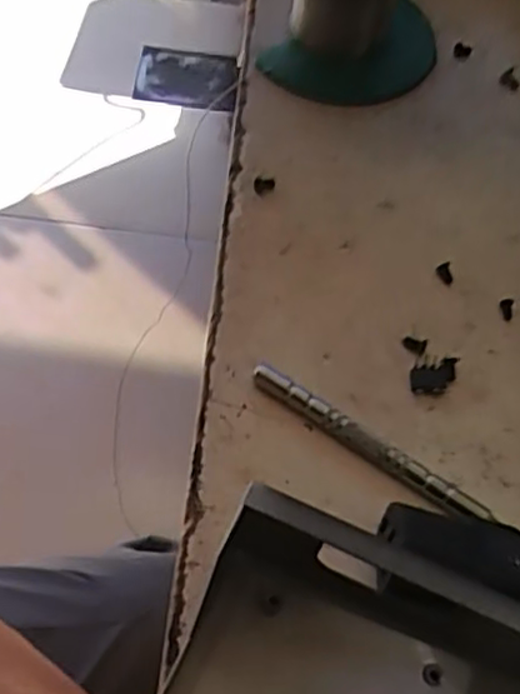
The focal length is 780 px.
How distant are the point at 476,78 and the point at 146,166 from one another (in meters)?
0.981

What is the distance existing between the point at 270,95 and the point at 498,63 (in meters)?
0.085

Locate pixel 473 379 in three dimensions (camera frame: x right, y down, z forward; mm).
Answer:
(59, 9, 219)

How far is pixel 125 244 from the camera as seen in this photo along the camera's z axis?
3.832 feet

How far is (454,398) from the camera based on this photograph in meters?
0.215

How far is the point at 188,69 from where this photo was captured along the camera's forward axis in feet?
4.113

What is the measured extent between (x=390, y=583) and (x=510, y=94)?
18.8cm

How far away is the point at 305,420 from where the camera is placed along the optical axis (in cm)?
20.8

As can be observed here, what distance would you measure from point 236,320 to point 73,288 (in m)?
0.956

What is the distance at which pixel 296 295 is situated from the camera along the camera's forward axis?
9.04 inches

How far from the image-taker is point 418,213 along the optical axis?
24.8cm

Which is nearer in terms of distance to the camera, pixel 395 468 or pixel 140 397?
pixel 395 468

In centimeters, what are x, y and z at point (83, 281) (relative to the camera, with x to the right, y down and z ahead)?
(-25.8, -9.2, 114.5)

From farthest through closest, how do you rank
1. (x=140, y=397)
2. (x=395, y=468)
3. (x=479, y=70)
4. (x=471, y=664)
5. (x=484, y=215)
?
(x=140, y=397) → (x=479, y=70) → (x=484, y=215) → (x=395, y=468) → (x=471, y=664)

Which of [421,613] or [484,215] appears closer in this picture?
[421,613]

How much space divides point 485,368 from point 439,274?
33 millimetres

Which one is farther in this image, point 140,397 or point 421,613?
point 140,397

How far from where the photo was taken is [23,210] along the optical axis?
3.769ft

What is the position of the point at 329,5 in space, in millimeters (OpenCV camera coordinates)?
(23, -113, 274)

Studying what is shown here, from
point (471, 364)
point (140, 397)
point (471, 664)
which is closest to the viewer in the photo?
point (471, 664)

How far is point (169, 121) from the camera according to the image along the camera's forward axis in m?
1.249

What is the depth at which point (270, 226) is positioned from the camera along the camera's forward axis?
24.0cm
